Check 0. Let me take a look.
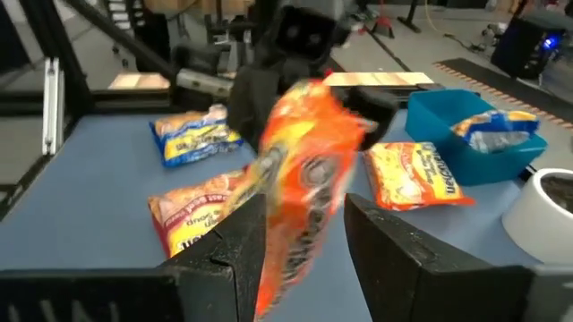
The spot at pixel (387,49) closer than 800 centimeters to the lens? Yes
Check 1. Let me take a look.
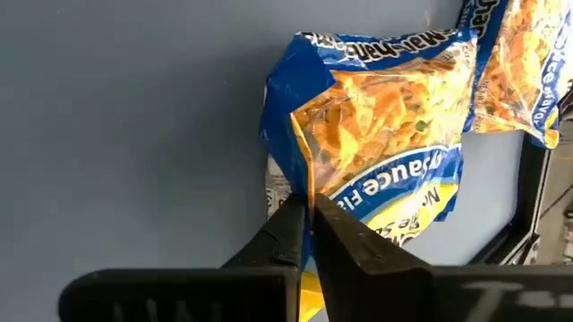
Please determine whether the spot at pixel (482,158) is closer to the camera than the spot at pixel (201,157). No
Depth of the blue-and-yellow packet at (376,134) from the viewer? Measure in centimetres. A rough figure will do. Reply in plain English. Relative to the camera, the blue-and-yellow packet at (376,134) sits at a depth of 11 centimeters.
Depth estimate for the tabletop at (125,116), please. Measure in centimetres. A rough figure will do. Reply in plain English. Looking through the camera, the tabletop at (125,116) is about 9 centimeters away.
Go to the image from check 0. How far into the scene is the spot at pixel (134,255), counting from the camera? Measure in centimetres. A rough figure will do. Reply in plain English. The photo places the spot at pixel (134,255) at a depth of 32 centimeters.
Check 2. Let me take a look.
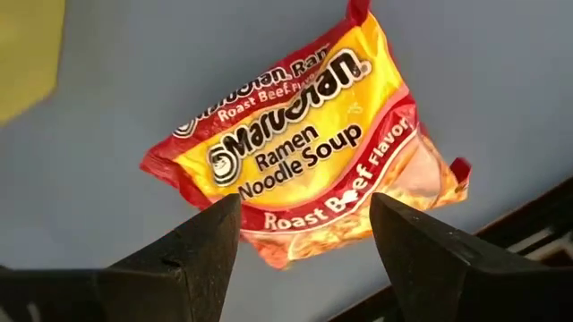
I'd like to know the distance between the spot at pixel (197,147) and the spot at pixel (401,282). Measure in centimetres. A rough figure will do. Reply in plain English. The straight-line distance between the spot at pixel (197,147) and the spot at pixel (401,282) is 11 centimeters.
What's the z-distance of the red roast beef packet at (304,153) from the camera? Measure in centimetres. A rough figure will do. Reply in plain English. The distance between the lens and the red roast beef packet at (304,153) is 13 centimeters.
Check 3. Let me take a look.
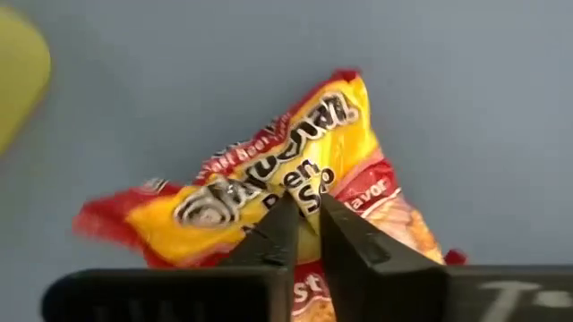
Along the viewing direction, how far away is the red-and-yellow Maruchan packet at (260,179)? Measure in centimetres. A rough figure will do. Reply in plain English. The red-and-yellow Maruchan packet at (260,179) has a depth from the camera of 11 centimeters.
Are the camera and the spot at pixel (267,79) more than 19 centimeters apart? No
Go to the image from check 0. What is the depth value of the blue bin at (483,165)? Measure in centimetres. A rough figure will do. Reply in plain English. From where the picture was taken, the blue bin at (483,165) is about 41 centimeters away.
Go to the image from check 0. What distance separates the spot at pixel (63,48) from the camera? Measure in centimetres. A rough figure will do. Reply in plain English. The spot at pixel (63,48) is at a depth of 46 centimeters.
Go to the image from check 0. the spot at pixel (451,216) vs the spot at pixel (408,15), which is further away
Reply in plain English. Seen from the camera, of the spot at pixel (451,216) and the spot at pixel (408,15) the further one is the spot at pixel (408,15).
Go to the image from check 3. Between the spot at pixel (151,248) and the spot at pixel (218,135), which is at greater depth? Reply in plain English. As for the spot at pixel (151,248) and the spot at pixel (218,135), the farther away is the spot at pixel (218,135).
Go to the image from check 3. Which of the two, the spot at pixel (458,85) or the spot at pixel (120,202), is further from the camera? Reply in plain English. Of the spot at pixel (458,85) and the spot at pixel (120,202), the more remote from the camera is the spot at pixel (458,85).
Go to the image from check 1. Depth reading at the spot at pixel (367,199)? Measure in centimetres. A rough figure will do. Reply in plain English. The spot at pixel (367,199) lies at roughly 12 centimeters from the camera.
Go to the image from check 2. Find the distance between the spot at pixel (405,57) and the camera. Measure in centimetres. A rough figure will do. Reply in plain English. The camera sees the spot at pixel (405,57) at a depth of 15 centimeters.
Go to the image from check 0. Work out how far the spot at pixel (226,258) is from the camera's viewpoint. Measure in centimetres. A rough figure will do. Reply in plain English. The depth of the spot at pixel (226,258) is 6 centimeters.
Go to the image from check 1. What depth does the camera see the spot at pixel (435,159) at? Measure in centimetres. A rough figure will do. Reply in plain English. From the lens, the spot at pixel (435,159) is about 13 centimeters away.
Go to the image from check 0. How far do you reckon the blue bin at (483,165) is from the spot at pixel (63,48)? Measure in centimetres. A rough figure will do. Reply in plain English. In the real scene, the blue bin at (483,165) and the spot at pixel (63,48) are separated by 66 centimeters, point to point.
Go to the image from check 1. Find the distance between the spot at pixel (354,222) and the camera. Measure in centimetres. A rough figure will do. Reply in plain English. The photo places the spot at pixel (354,222) at a depth of 8 centimeters.
